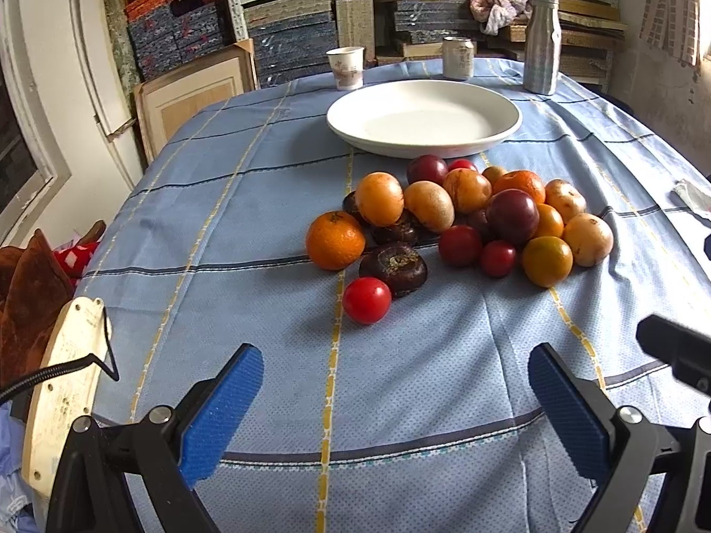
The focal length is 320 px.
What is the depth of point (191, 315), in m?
0.23
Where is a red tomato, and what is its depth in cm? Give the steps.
Pixel: (366, 300)
Opposite edges: (343, 292), (389, 308)
Size in the image = √((389 − 343)² + (308 − 292)²) = 49 px
Real size ≈ 3.0 cm
Depth = focal length × real size ÷ size in the image = 320 × 3.0 ÷ 49 = 19.6 cm
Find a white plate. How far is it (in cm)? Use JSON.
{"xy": [413, 118], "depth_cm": 44.1}
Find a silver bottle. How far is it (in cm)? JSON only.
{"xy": [541, 70], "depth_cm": 50.5}
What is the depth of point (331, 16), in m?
1.13
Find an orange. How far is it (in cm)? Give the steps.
Pixel: (334, 236)
Opposite edges: (313, 262), (355, 219)
Size in the image = √((355 − 313)² + (262 − 219)²) = 60 px
Real size ≈ 4.5 cm
Depth = focal length × real size ÷ size in the image = 320 × 4.5 ÷ 60 = 24.0 cm
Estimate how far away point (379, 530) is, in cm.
11.2
